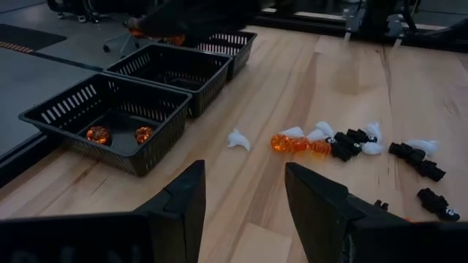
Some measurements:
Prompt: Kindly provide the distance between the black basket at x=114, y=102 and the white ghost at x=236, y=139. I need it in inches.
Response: 7.4 inches

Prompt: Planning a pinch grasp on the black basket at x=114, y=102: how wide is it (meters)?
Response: 0.156 meters

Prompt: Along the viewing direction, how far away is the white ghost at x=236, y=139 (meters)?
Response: 0.287 meters

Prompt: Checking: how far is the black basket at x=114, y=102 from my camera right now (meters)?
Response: 0.337 meters

